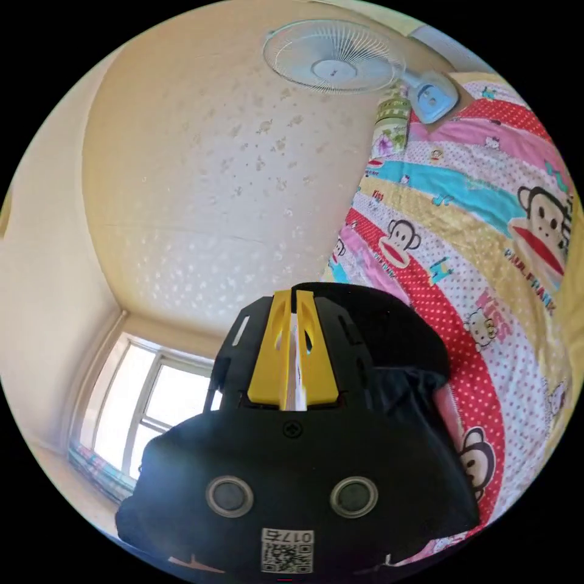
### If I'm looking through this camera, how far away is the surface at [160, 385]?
Looks like 1.46 metres.

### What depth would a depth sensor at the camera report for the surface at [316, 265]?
I'd say 1.21 metres.

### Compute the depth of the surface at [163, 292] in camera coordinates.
Estimated at 1.42 metres.

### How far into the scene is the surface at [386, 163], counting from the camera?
The depth is 0.56 metres.

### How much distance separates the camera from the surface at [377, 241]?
About 0.64 metres from the camera.

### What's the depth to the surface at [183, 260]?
1.17 metres from the camera.

